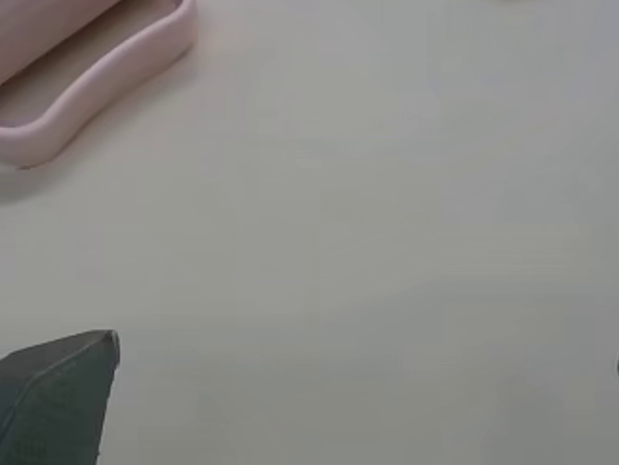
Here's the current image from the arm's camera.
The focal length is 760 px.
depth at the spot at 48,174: 19.3 cm
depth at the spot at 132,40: 19.0 cm
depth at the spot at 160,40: 19.4 cm
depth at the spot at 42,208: 18.5 cm
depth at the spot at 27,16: 18.2 cm
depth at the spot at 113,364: 9.8 cm
